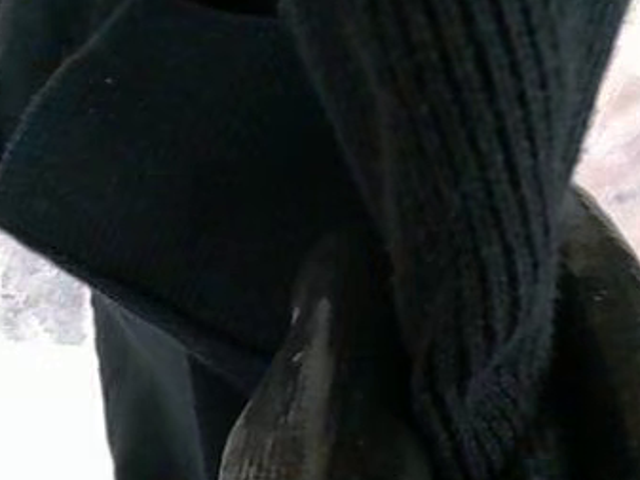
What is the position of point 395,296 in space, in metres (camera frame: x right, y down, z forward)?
(0.006, 0.005, 0.061)

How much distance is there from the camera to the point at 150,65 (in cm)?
10.6

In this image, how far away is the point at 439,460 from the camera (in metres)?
0.059

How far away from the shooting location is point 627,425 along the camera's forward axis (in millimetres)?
55

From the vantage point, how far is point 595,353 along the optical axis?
61mm

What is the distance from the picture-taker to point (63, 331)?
2.439 feet

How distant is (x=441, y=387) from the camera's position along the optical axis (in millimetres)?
58

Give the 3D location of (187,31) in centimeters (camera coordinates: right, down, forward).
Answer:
(-1.8, -2.8, 10.7)

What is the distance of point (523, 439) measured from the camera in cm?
5.9

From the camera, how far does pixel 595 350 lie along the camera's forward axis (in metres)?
0.061

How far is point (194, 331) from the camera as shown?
102 mm

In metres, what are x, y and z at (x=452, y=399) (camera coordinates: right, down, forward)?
(0.010, 0.012, 0.058)
